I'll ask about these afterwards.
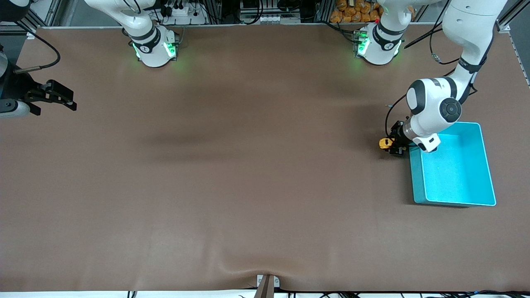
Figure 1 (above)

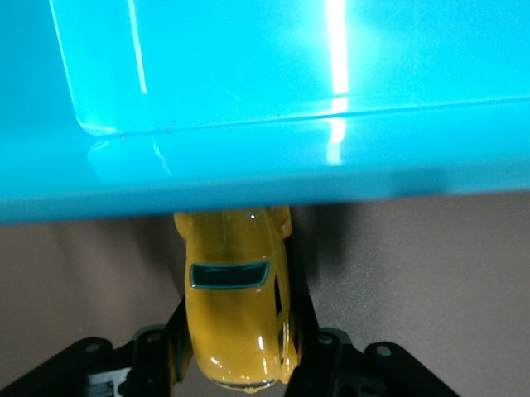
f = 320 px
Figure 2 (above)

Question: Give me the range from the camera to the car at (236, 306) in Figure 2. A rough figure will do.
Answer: About 12 cm.

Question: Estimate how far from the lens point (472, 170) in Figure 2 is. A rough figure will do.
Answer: That's 13 cm.

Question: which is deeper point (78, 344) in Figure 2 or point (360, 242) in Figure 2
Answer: Point (360, 242) in Figure 2 is deeper.

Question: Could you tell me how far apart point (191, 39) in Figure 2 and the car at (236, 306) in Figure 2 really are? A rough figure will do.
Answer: My estimate is 11 cm.

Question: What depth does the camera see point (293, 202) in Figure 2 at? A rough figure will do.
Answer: About 14 cm from the camera.

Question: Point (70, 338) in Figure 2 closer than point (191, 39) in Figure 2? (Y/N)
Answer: N

